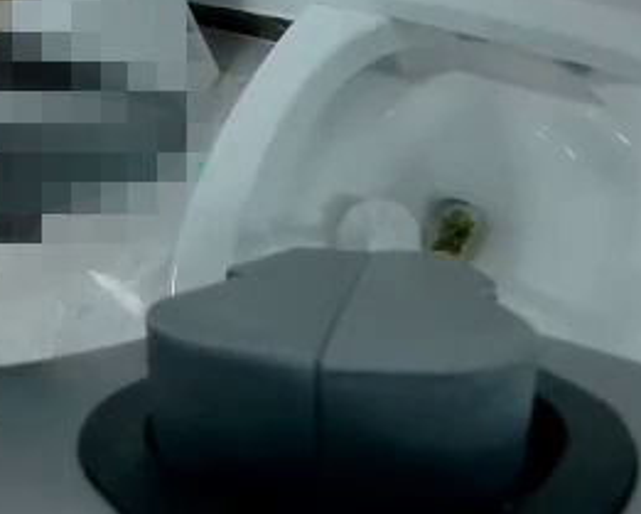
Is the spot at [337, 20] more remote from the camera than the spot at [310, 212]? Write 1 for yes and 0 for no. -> 0
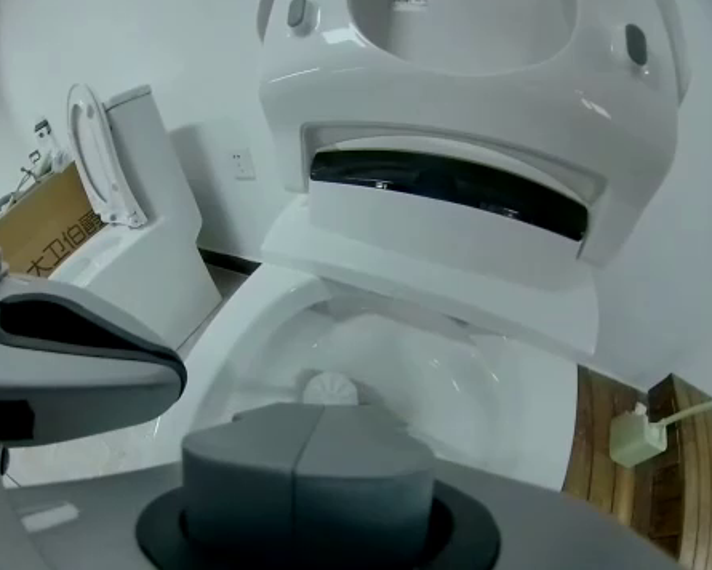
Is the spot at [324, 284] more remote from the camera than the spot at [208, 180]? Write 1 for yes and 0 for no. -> 0
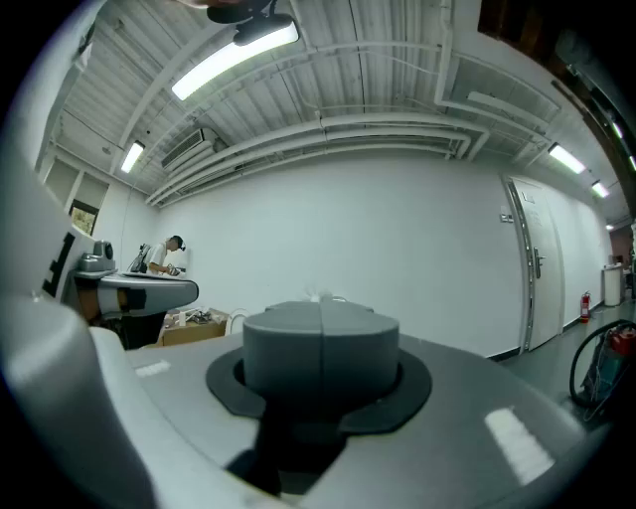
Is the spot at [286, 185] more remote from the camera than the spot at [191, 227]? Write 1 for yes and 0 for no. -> 0
